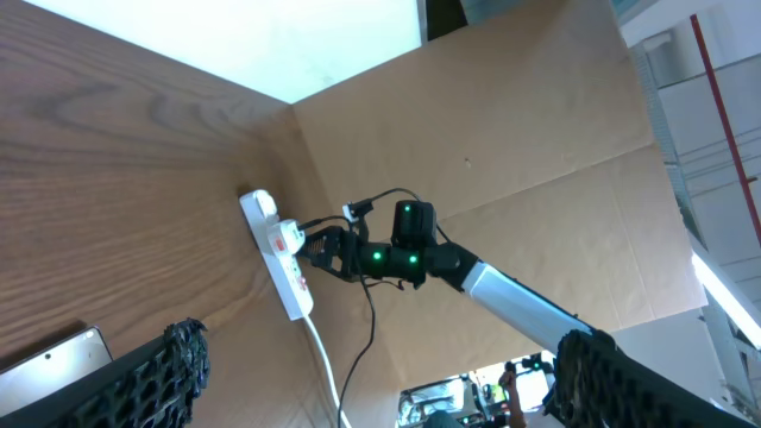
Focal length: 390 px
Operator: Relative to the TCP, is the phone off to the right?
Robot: nope
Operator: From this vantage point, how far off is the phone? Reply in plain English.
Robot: 26.8 centimeters from the camera.
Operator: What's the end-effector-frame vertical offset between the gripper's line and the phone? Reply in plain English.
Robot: Go 13.5 centimeters down.
